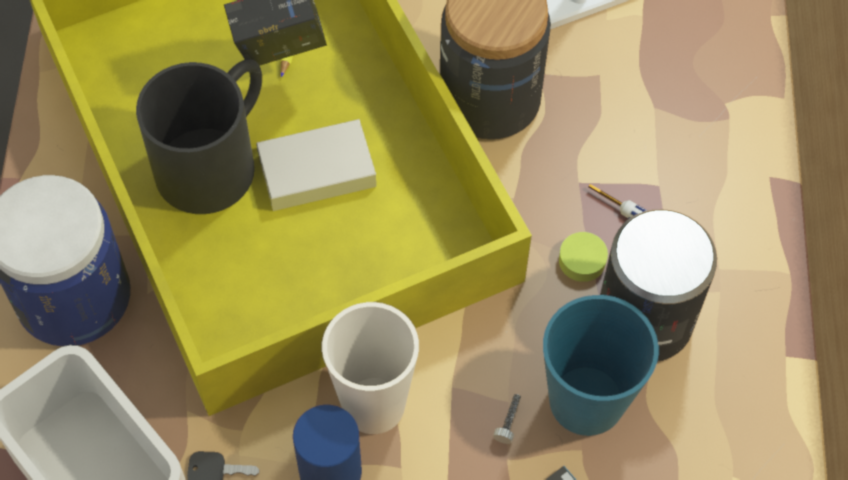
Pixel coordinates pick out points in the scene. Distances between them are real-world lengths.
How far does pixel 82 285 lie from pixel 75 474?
0.456 feet

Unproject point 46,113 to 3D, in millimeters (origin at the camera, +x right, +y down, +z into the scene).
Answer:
(-306, -102, 1274)

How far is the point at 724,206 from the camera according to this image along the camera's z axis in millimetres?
1237

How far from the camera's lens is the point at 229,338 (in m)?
1.177

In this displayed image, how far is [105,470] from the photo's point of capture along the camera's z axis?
112.7cm

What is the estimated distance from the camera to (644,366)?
1095 millimetres

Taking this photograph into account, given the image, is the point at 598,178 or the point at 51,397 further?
the point at 598,178

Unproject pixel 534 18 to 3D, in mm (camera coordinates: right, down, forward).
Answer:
(82, -164, 1167)

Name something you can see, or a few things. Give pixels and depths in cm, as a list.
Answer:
- key (214, 467): 112.8 cm
- cylinder (327, 444): 106.4 cm

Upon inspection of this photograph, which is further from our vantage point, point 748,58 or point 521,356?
point 748,58

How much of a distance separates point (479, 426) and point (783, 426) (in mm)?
222

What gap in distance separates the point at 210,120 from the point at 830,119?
1.959 feet

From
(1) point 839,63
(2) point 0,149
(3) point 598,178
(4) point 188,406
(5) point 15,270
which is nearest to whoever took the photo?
(5) point 15,270

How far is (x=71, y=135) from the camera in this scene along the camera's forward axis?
1.264m

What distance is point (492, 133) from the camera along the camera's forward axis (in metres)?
1.250

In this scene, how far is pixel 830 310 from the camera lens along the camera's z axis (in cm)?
144.9

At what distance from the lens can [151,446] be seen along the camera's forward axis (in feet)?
3.553

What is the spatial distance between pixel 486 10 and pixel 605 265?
21.5 centimetres
